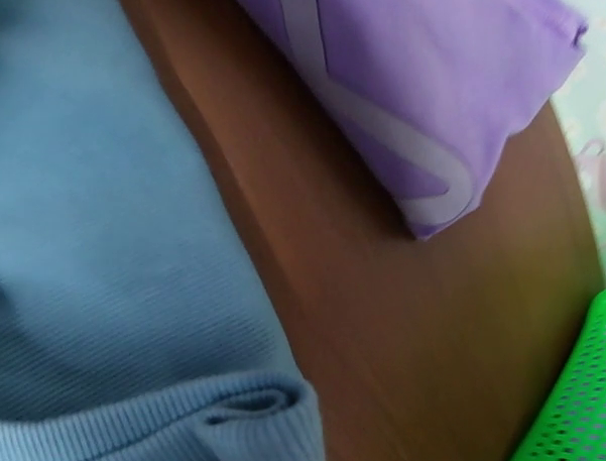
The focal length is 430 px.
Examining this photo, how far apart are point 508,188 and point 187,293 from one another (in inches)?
7.19

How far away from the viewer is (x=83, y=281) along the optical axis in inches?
3.53

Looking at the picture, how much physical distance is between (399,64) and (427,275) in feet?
0.302

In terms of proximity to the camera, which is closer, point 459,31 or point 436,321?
point 459,31

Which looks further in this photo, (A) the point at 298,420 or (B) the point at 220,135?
(B) the point at 220,135

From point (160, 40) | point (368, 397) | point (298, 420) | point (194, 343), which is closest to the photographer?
point (298, 420)

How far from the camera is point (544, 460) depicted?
0.185 m

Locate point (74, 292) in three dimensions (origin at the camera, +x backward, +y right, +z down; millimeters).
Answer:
(-88, -54, 14)

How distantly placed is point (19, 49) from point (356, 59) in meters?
0.102

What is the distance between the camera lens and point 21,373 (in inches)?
3.04

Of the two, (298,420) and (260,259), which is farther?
(260,259)

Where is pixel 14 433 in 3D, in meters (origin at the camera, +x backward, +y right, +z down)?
(-0.063, -0.060, 0.040)

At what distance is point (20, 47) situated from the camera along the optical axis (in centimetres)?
8.3

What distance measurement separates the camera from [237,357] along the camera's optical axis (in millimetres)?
104

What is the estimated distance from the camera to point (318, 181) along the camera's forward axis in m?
0.152

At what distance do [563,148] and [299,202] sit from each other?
215mm

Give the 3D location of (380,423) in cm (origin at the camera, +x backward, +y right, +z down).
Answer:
(-16.6, 3.3, 8.2)

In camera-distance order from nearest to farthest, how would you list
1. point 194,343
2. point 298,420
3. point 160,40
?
point 298,420 → point 194,343 → point 160,40

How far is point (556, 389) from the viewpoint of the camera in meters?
0.227

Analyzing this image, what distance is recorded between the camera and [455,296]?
0.616ft

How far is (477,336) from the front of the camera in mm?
197

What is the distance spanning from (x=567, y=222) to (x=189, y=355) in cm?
26.3

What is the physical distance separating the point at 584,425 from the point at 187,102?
0.254 m
